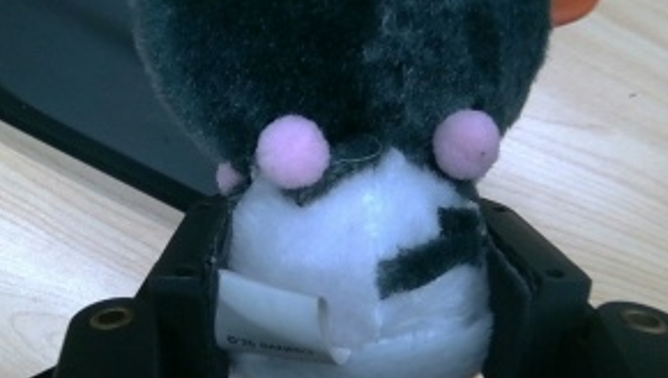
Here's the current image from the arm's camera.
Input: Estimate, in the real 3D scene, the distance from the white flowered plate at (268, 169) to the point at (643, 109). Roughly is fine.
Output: White flowered plate not found.
Input: The point at (70, 229) is further than the point at (254, 227) by how much? Roughly is fine.
Output: Around 170 mm.
Input: Give the depth of the plush toy at (360, 169) relative to the camera. Roughly is fine.
Output: Around 74 mm.
